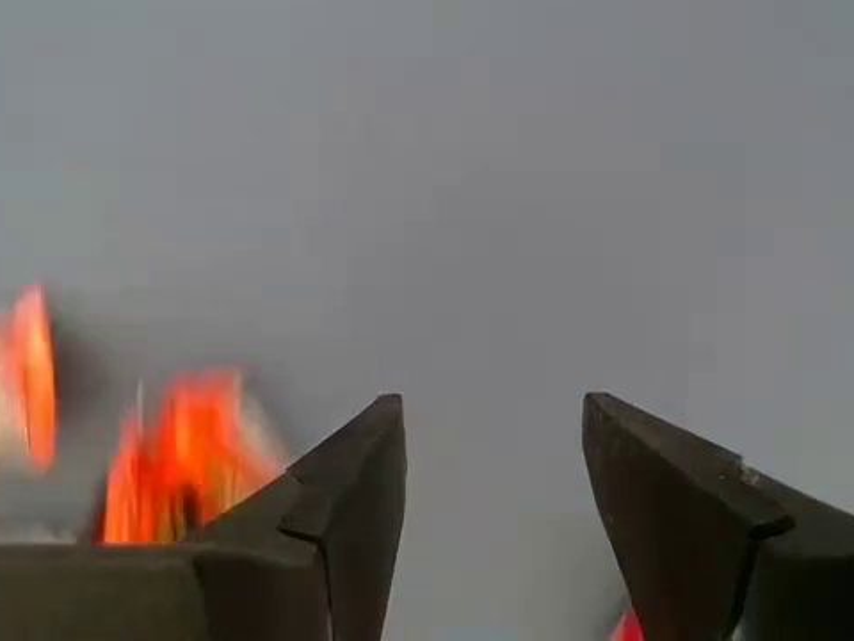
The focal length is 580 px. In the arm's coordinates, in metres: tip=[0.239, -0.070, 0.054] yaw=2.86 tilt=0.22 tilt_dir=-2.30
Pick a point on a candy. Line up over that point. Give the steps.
Candy: at (175, 462)
Where the gripper would land: (451, 360)
Gap right in the image ≈ -0.077 m
Gap up in the image ≈ -0.024 m
Image right, in the arm's axes = (cos(yaw), sin(yaw)) = (cos(2.86), sin(2.86)) = (-0.961, 0.278)
Image up, in the arm's axes = (-sin(yaw), cos(yaw)) = (-0.278, -0.961)
Move = gap right · image right + gap up · image up = -0.077 · (-0.961, 0.278) + (-0.024) · (-0.278, -0.961) = (0.081, 0.002) m
Goal = tip + move = (0.239, -0.070) + (0.081, 0.002) = (0.320, -0.068) m
Distance to move = √(0.081² + 0.002²) = 0.081 m
Lined up before moving (within 0.02 m)? 0.081 ≥ 0.02, so no
